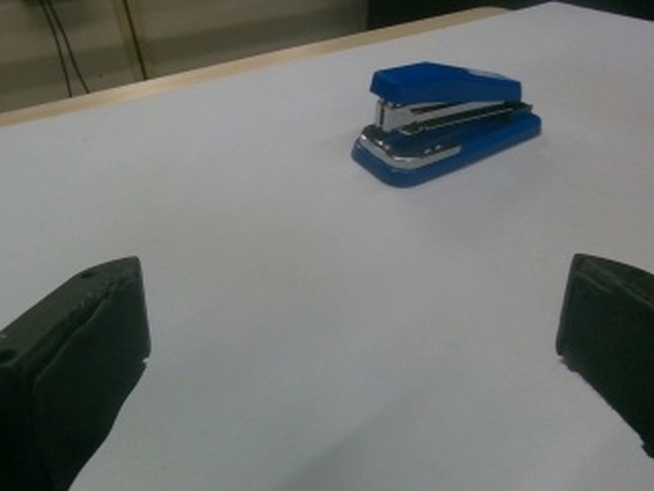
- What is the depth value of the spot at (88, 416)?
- Roughly 68 millimeters
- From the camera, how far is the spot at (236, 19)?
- Roughly 1461 millimeters
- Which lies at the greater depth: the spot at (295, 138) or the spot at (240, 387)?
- The spot at (295, 138)
